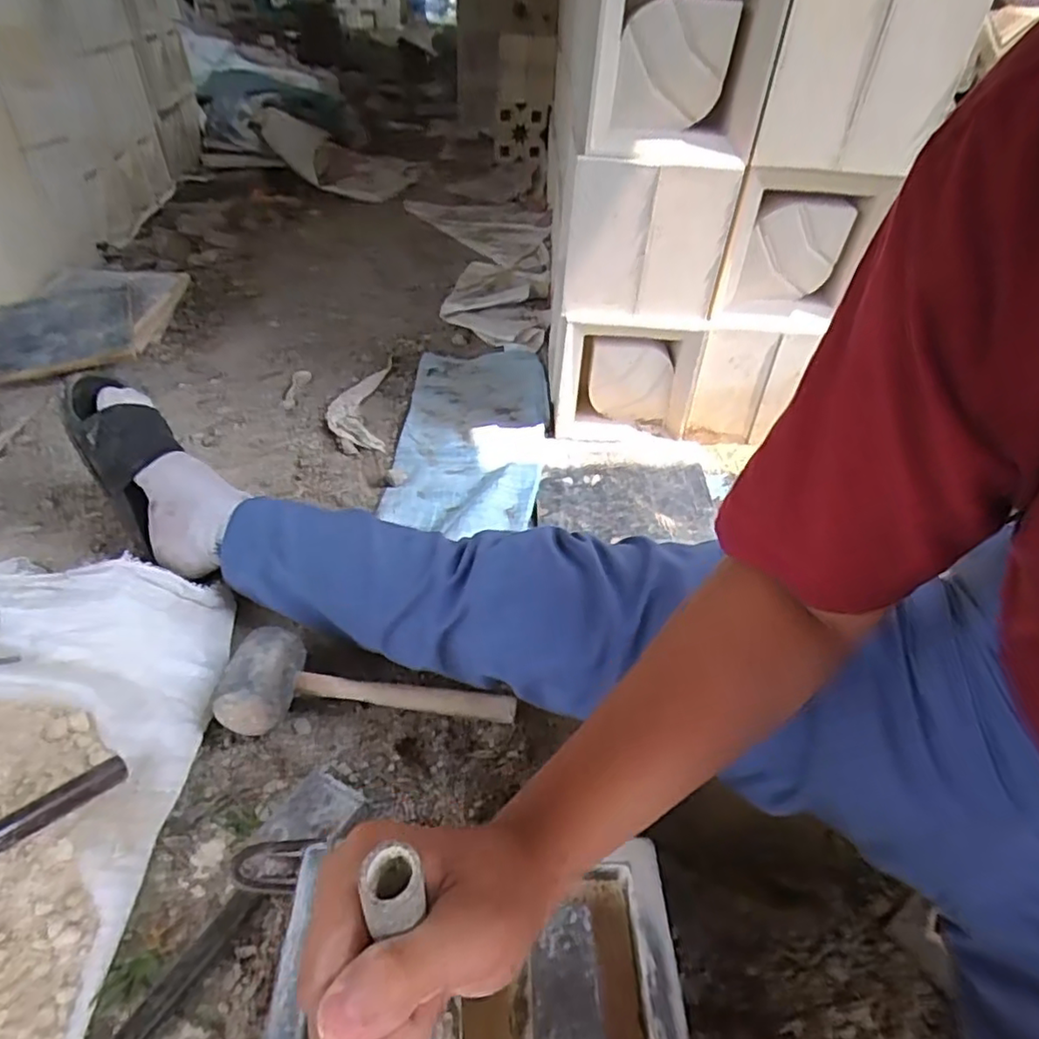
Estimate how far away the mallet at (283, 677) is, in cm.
66.5
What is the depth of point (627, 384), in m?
0.979
